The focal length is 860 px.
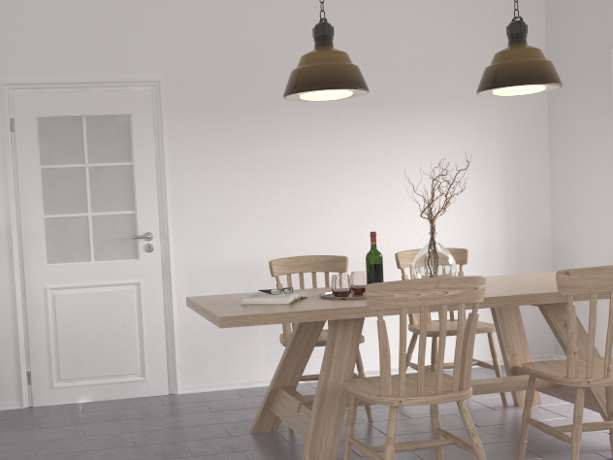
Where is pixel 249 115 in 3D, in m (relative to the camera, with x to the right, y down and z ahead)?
(-0.38, -0.76, 5.74)

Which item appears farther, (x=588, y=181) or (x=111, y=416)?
(x=588, y=181)

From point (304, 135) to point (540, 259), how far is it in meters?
1.96

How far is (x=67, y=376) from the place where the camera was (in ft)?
17.8

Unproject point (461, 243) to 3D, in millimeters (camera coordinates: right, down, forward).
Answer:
(1080, 95, 6163)

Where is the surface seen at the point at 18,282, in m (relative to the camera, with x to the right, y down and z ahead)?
(-1.83, 0.33, 5.34)

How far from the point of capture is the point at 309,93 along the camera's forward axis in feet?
13.3

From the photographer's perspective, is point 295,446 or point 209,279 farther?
point 209,279

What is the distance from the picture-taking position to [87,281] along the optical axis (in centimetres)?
546

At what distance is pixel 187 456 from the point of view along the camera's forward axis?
412 cm

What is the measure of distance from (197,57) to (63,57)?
0.86 metres

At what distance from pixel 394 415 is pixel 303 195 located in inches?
111

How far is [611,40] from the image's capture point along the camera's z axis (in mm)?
5617

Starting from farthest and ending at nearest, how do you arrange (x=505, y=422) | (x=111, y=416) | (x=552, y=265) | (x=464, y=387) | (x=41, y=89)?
(x=552, y=265) > (x=41, y=89) > (x=111, y=416) > (x=505, y=422) > (x=464, y=387)

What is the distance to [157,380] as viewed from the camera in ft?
18.3

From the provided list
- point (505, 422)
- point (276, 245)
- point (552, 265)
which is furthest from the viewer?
point (552, 265)

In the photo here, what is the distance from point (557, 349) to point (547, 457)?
2.49 meters

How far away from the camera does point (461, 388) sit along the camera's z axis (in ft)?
10.9

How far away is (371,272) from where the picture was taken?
4140 mm

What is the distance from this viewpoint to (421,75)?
239 inches

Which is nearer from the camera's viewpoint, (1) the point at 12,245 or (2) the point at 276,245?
(1) the point at 12,245

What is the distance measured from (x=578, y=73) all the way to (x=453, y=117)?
85 cm

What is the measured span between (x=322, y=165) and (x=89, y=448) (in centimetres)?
253
